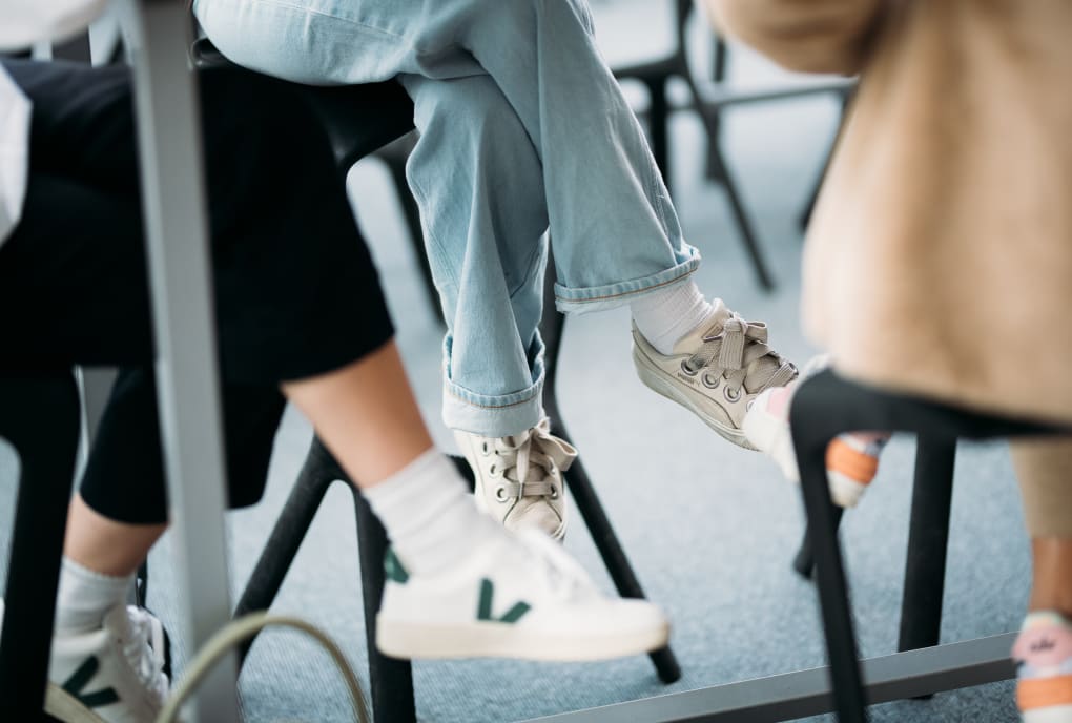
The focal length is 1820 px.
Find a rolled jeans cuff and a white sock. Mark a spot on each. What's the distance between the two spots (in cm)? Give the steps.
Rolled jeans cuff: pixel (621, 289), depth ≈ 208.3 cm
White sock: pixel (430, 513), depth ≈ 170.0 cm
Difference across the image ≈ 29.7 cm
Depth difference = 208.3 - 170.0 = 38.3 cm
Straight-line distance = √(difference across the image² + depth difference²) = √(29.7² + 38.3²) = 48.5 cm
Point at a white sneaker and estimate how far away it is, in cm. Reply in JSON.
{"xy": [512, 608], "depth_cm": 170.7}
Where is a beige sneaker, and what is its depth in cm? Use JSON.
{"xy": [716, 370], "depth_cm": 213.8}
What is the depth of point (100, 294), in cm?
163.8
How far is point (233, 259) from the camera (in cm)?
164.8
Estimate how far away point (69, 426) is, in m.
1.704
